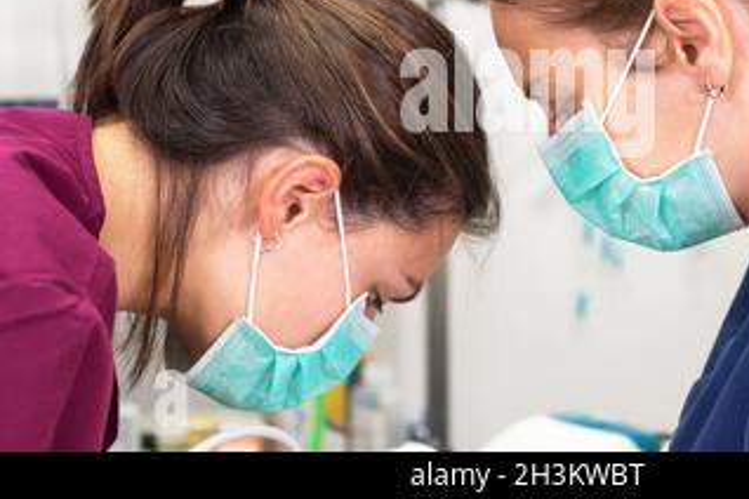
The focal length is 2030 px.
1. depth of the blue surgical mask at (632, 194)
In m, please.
about 1.29 meters
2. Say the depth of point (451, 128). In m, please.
about 1.31 meters
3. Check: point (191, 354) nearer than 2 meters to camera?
yes
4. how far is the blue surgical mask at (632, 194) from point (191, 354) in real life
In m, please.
about 0.31 meters
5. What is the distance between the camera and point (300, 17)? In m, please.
about 1.27 meters
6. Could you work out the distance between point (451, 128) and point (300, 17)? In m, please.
about 0.12 meters
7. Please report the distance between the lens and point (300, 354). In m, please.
about 1.33 meters
